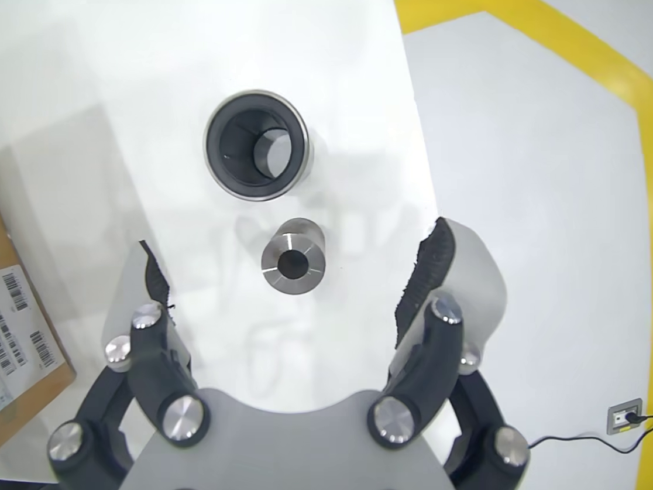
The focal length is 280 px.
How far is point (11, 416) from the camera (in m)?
0.196
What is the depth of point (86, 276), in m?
0.239
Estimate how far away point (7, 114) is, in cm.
21.6
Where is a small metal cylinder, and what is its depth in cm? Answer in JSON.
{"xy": [294, 260], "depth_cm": 16.0}
